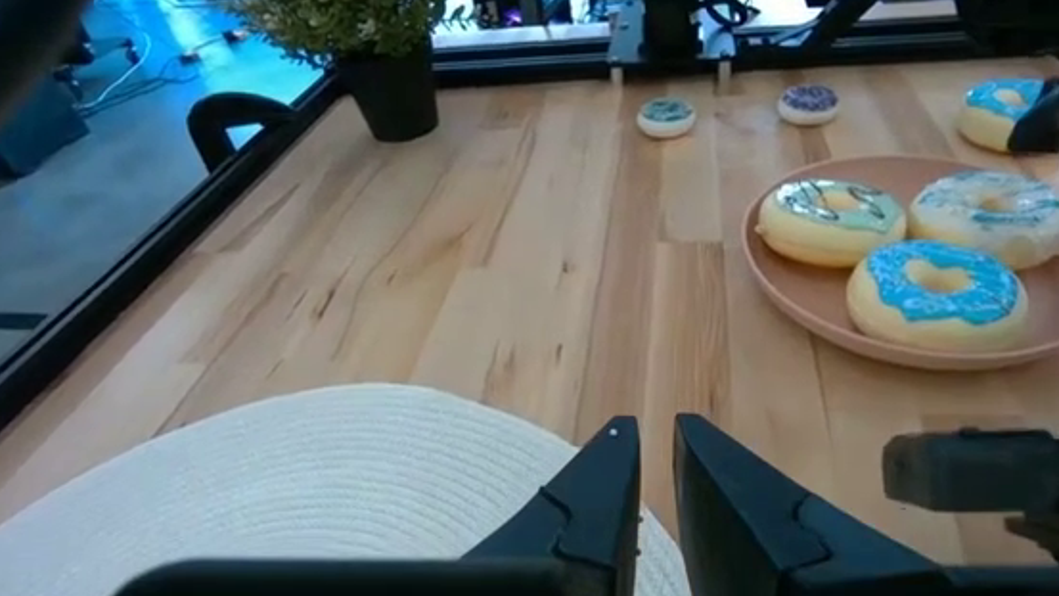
Sweeping across the image from its left edge, which of the small cream donut near (826, 219) or the mint-iced donut near (1002, 100) would the gripper draw level with first?
The small cream donut.
If something is placed just right of the small cream donut near (826, 219) in the picture, is it on the side of the small cream donut near (826, 219) that faces the mint-iced donut near (1002, 100)?
Yes.
Where, right or left, would the blue donut near (979, 303) be in a left-right mirrored copy of the picture?
Left.
Does the blue donut near (979, 303) fall inside the right half of the frame?
Yes.
